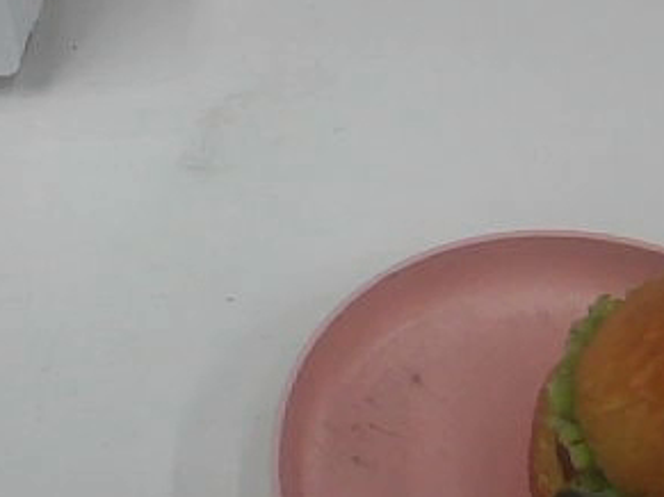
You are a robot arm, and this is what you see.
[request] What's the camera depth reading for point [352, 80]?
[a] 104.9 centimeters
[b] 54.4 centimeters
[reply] b
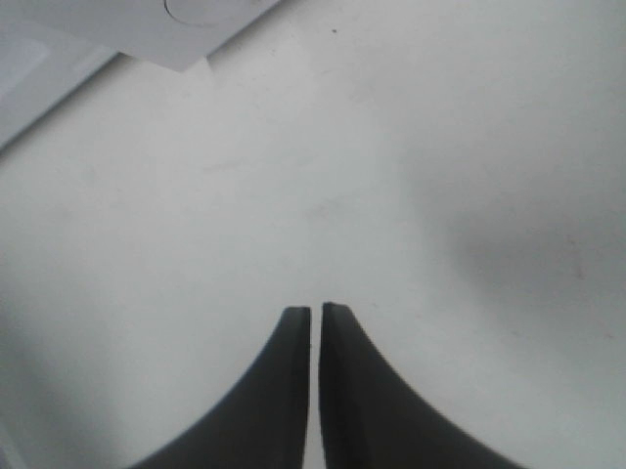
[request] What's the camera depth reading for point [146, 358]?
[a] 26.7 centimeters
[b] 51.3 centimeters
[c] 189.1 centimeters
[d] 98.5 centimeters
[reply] a
